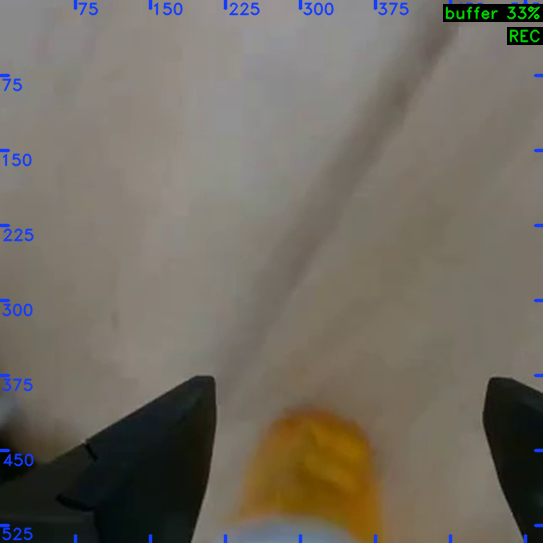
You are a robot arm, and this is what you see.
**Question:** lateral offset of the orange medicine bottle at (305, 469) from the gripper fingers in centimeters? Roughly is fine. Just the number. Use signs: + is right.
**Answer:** -1

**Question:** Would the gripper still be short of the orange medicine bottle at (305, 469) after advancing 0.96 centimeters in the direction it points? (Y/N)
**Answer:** Y

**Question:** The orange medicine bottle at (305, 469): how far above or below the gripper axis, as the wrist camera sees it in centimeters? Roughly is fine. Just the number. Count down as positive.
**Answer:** 3

